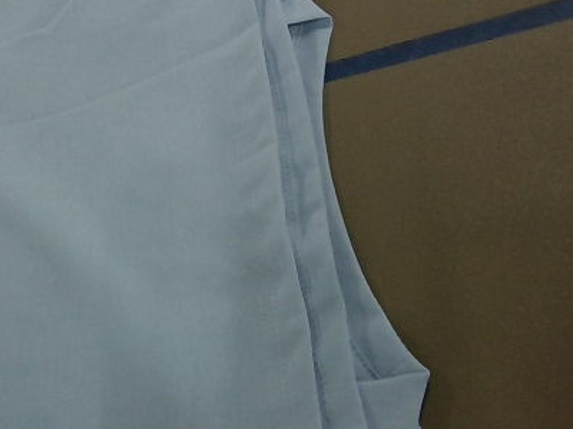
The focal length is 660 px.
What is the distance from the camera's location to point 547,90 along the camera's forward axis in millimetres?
256

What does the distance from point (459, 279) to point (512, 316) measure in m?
0.02

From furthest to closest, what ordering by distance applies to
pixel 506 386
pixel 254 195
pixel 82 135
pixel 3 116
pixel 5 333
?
1. pixel 3 116
2. pixel 82 135
3. pixel 5 333
4. pixel 254 195
5. pixel 506 386

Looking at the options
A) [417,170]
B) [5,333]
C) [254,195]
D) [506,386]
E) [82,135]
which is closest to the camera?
[506,386]

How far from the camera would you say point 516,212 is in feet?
0.80

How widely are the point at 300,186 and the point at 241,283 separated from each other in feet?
0.15

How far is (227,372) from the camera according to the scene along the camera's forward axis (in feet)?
0.85

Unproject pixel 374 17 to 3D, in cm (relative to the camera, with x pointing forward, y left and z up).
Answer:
(29.4, -3.9, 8.7)

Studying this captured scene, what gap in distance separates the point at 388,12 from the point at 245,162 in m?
0.09

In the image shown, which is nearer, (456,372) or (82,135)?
(456,372)

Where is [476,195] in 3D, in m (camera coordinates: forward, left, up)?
(0.251, -0.069, 0.007)

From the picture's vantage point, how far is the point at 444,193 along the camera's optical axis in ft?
0.84

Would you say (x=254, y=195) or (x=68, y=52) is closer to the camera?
(x=254, y=195)

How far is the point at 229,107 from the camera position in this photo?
300mm

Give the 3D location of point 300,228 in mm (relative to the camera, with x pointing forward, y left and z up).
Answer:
(270, -5, -5)

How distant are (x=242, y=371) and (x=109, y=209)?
10.4 centimetres

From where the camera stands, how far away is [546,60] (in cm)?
26.0

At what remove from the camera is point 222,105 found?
30.2cm

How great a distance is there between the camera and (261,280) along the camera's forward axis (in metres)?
0.27

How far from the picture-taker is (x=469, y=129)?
26.1 cm

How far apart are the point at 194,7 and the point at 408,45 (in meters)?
0.11

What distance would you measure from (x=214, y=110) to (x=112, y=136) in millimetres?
57

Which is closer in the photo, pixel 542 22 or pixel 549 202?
pixel 549 202
